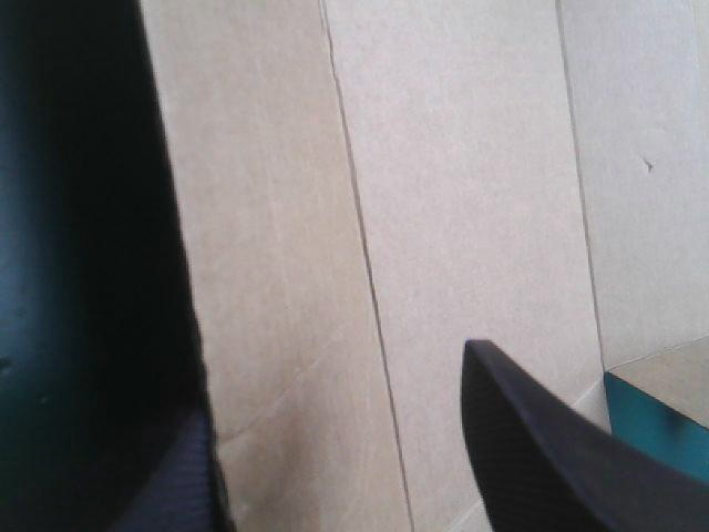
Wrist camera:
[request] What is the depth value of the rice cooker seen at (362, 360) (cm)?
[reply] No rice cooker in view, so I can't say.
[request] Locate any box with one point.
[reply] (443, 166)
